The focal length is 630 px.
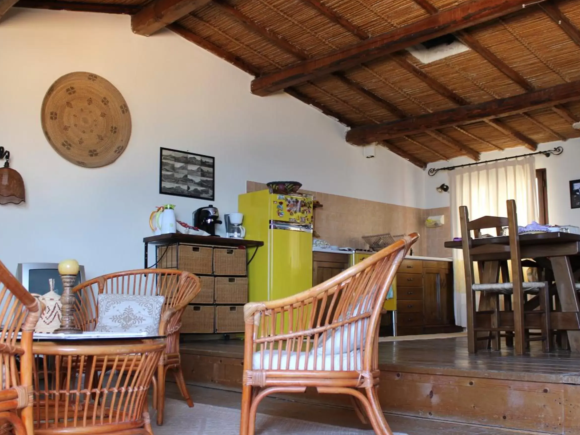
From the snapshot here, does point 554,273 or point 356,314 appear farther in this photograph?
point 554,273

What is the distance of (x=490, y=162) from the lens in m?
8.37

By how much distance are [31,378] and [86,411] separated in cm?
49

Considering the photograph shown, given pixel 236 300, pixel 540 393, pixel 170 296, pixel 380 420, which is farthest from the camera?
pixel 236 300

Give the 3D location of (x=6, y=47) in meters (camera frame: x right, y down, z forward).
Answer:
(-2.29, -1.38, 5.11)

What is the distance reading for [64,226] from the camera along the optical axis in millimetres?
5297

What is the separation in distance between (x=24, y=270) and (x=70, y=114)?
4.68 ft

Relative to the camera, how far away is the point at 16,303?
173 cm

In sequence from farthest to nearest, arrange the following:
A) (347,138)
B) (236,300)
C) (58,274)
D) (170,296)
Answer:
(347,138)
(236,300)
(58,274)
(170,296)

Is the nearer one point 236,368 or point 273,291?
point 236,368

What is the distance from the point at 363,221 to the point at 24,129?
4.36 metres

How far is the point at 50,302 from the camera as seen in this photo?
3052 millimetres

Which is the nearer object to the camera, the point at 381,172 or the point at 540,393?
the point at 540,393

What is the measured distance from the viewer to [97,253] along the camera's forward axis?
5.47 m

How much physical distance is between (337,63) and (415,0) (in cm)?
111

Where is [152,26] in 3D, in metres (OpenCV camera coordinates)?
(-1.25, -1.74, 5.72)

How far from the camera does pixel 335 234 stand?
301 inches

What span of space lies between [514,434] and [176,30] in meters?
5.00

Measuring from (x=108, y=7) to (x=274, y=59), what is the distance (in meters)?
1.75

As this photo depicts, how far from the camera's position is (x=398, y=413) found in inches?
126

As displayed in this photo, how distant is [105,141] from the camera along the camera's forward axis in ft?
18.4

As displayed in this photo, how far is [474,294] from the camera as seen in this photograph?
411 centimetres

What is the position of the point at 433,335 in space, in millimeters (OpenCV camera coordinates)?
(1743, 1424, 7605)
